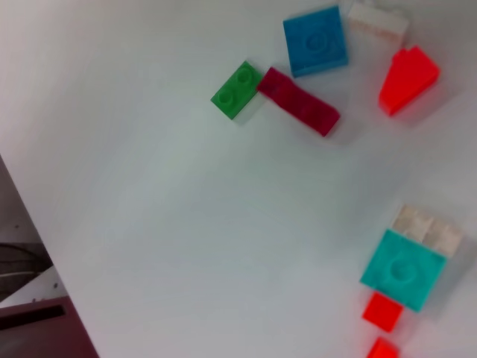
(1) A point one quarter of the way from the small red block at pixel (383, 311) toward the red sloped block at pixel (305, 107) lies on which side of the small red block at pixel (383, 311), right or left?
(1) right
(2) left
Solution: 2
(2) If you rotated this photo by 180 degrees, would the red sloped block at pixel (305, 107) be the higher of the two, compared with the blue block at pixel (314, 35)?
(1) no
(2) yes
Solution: 2
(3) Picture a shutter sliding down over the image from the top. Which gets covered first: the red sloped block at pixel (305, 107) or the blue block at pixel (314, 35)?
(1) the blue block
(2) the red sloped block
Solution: 1
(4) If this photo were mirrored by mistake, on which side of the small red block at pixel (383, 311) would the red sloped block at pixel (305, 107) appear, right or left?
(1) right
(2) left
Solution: 1
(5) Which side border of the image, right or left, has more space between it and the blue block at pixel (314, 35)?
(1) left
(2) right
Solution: 1
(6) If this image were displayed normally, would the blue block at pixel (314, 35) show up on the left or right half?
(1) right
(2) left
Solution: 1
